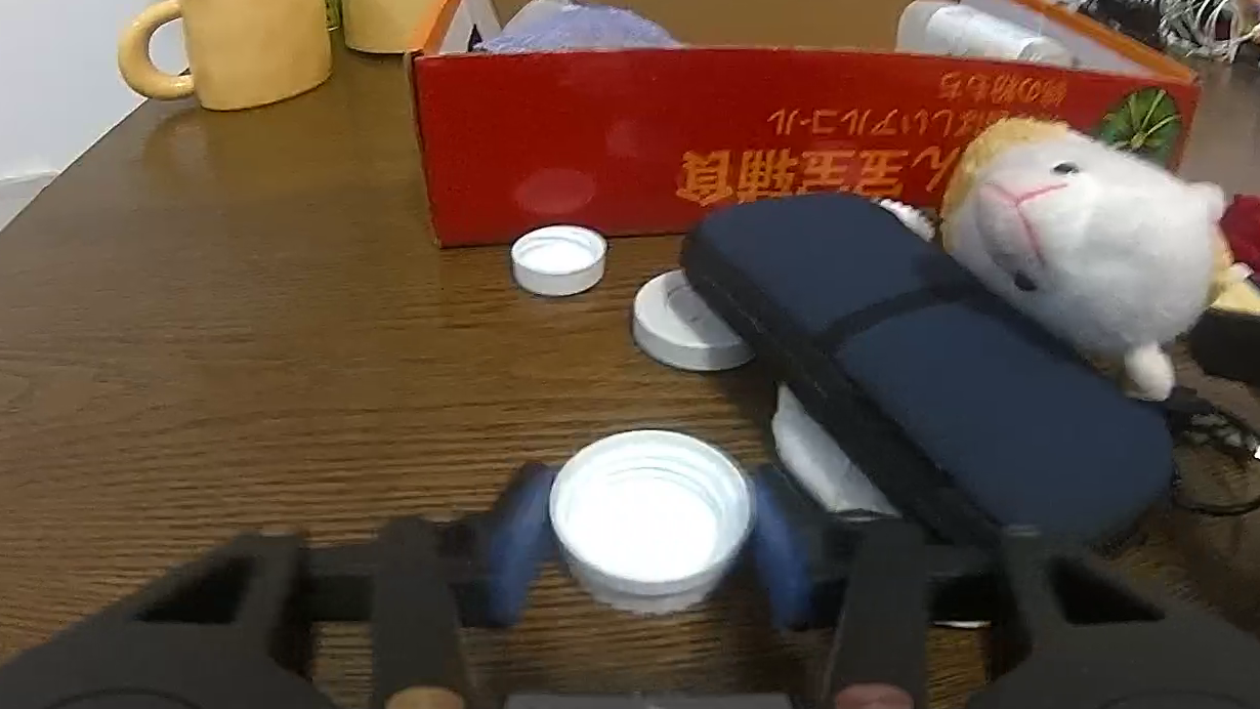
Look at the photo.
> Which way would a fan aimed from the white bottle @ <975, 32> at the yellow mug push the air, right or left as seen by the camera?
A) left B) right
A
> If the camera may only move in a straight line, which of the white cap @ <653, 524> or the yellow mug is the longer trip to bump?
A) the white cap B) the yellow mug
B
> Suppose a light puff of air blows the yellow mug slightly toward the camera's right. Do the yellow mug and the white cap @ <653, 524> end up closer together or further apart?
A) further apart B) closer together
B
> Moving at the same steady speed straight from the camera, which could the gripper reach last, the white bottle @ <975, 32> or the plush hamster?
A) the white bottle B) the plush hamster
A
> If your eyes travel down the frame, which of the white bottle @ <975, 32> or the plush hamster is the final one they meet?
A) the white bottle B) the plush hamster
B
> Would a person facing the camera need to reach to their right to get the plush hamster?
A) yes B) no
B
